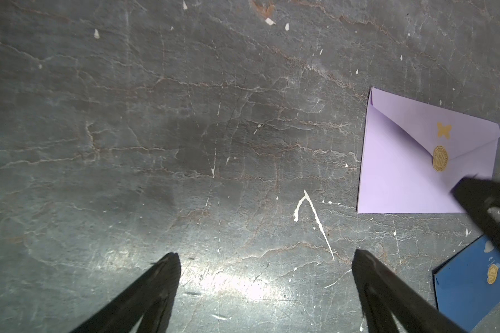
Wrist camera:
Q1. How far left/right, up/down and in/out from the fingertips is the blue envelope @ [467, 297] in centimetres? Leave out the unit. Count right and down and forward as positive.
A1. 26, 17, 8

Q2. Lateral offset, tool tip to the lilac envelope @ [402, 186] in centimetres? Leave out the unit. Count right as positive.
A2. 14

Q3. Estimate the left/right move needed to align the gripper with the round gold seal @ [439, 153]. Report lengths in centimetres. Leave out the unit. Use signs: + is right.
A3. 19

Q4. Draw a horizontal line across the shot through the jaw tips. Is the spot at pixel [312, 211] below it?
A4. no

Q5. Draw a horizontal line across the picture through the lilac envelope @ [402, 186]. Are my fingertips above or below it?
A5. below

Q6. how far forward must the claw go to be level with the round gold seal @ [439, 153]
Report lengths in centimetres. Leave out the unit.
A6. 13

